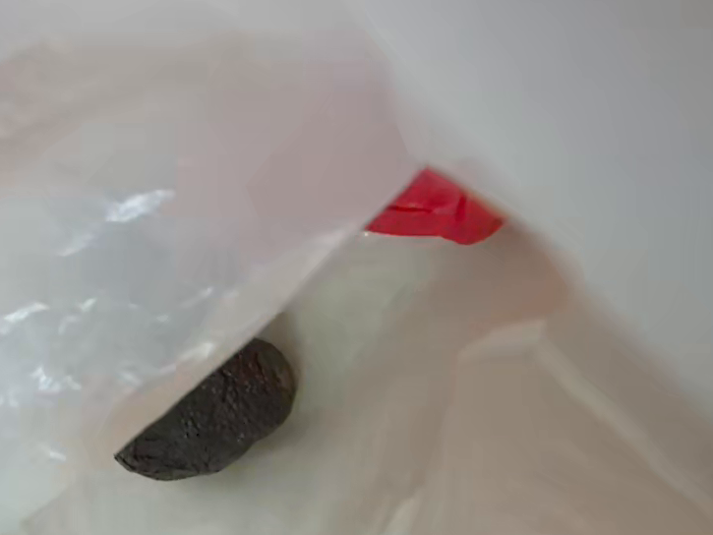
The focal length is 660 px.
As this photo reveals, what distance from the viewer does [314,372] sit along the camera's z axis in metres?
0.27

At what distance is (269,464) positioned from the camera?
0.924 ft

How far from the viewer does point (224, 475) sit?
11.52 inches

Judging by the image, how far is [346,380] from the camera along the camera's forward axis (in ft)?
0.88
